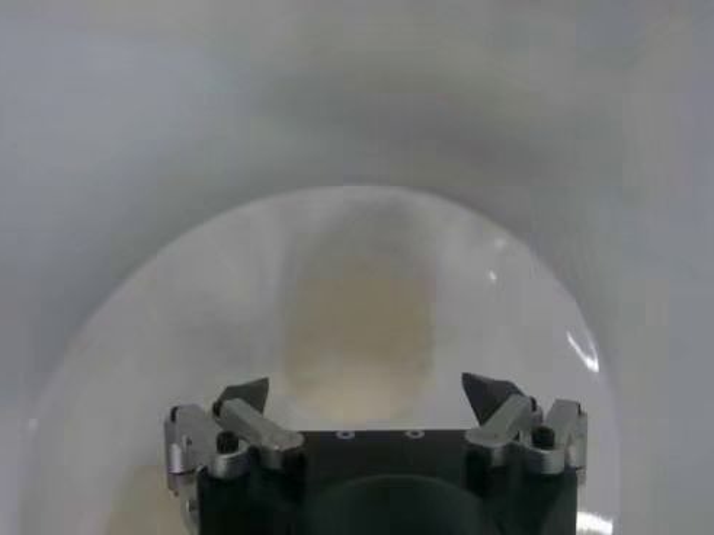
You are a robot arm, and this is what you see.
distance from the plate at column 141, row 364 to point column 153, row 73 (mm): 142
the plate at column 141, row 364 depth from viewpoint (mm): 225
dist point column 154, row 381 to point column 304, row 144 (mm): 142
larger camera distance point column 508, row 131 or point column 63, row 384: point column 508, row 131
